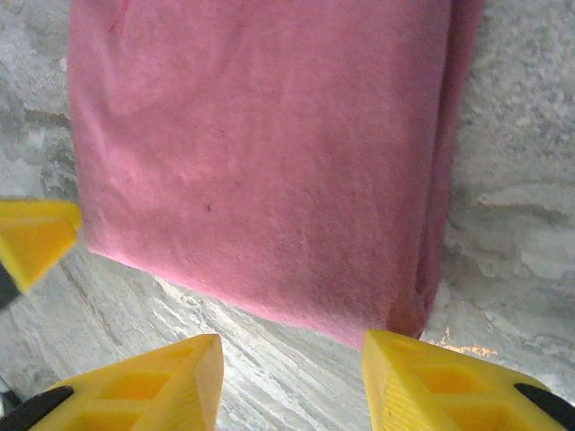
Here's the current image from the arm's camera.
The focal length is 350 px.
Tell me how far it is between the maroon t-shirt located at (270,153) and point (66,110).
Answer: The Euclidean distance from the maroon t-shirt located at (270,153) to point (66,110) measures 21.3 cm.
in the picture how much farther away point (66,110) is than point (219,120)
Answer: Point (66,110) is more remote from the camera than point (219,120) by 11.8 cm.
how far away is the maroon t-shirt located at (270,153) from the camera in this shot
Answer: Looking through the camera, the maroon t-shirt located at (270,153) is about 12.2 cm away.
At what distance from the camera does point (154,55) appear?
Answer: Looking through the camera, point (154,55) is about 15.7 cm away.
